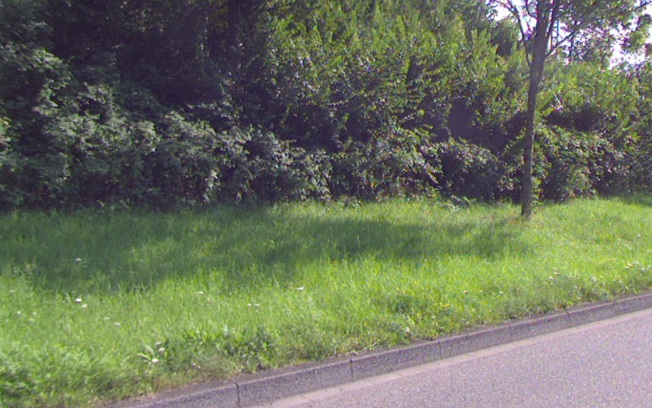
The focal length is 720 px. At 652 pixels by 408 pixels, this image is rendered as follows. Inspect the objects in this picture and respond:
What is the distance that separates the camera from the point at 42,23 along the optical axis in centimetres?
1220

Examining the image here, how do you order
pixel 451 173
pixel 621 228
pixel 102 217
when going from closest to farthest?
pixel 102 217 → pixel 621 228 → pixel 451 173

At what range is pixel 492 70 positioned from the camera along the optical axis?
19775mm

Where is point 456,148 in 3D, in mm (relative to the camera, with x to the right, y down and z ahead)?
(3088, -1276, 17194)

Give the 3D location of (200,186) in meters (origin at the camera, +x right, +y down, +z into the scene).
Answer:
(-2.20, -0.31, 12.64)

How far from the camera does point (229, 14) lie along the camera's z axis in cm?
1650

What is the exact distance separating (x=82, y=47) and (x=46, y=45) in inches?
30.7

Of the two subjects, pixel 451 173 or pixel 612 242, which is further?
pixel 451 173

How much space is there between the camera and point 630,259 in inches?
401

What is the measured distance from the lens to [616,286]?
27.7 ft

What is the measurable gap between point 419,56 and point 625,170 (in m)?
6.91

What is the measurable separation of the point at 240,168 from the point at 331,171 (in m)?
2.65

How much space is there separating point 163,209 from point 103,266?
4.10 metres

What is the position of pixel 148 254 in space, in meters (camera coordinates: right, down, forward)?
(-2.06, 0.56, 8.37)

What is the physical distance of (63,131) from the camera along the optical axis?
36.4 ft

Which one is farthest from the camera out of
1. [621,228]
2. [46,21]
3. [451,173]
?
[451,173]

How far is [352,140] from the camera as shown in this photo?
1510 cm

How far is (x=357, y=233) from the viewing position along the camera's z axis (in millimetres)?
10574

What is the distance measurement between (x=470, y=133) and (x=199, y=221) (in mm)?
10032

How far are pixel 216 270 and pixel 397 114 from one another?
9199 millimetres

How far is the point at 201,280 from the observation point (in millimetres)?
7421

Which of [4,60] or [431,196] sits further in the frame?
[431,196]

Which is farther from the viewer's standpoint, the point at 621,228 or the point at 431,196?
the point at 431,196
